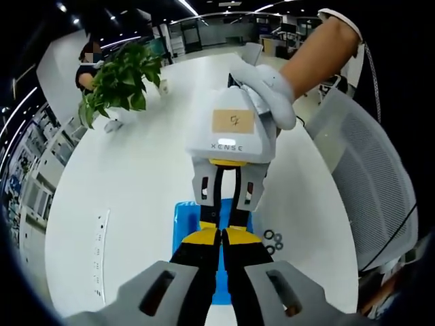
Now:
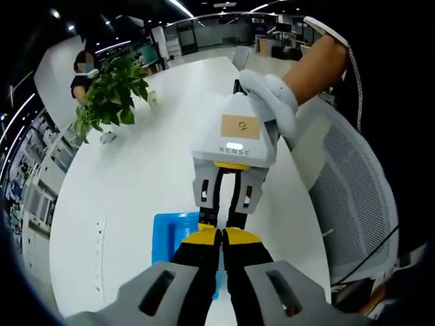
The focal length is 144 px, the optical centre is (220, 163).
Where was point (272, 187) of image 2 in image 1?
[300, 173]
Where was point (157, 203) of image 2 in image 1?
[173, 191]
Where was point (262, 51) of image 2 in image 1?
[266, 51]
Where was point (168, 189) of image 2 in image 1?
[187, 176]
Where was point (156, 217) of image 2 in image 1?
[177, 206]
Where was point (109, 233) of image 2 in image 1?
[112, 227]
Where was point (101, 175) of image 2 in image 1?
[106, 164]
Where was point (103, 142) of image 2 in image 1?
[108, 131]
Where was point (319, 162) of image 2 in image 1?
[339, 151]
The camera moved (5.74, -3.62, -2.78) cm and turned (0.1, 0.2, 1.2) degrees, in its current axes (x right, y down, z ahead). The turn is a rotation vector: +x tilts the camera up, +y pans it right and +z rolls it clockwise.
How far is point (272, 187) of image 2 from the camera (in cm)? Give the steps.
Match in image 1: (300, 173)
Lens distortion: too large to triangulate
Estimated depth ≈ 31.6 cm
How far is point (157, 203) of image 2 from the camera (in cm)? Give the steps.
Match in image 1: (173, 191)
Lens distortion: too large to triangulate
Estimated depth ≈ 33.1 cm
